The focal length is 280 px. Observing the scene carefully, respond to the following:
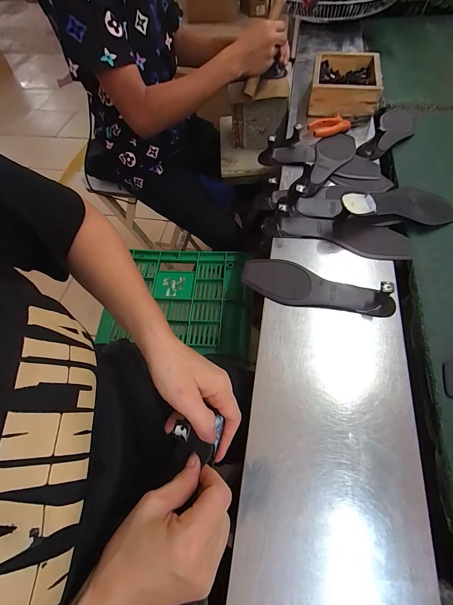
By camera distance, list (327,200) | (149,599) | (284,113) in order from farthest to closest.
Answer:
(284,113), (327,200), (149,599)

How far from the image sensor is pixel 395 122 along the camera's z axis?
0.678 metres

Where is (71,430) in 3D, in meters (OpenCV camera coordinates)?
(-0.114, 0.094, 0.194)

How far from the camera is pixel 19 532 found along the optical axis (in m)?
0.155

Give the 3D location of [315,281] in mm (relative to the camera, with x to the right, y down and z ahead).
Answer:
(137, -30, 432)

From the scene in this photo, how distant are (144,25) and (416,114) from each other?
0.688m

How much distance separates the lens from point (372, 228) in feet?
1.624

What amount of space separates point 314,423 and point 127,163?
82.7cm

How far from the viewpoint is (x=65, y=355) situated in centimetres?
20.5

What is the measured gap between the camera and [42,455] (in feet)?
0.585

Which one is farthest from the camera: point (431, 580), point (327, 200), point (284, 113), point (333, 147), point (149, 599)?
point (284, 113)

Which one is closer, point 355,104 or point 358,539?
point 358,539

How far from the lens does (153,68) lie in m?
0.712

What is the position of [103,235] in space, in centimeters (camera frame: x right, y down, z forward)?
(-14.9, -8.0, 33.3)

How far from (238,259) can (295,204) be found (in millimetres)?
268

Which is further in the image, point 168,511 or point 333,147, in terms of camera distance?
point 333,147

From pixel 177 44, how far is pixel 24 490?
3.952 feet

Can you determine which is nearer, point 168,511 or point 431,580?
point 168,511

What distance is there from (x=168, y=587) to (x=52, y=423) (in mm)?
139

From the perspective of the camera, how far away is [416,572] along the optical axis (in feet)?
0.863

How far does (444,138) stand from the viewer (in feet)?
2.192

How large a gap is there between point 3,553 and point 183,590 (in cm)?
11.9

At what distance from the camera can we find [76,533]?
0.599 feet
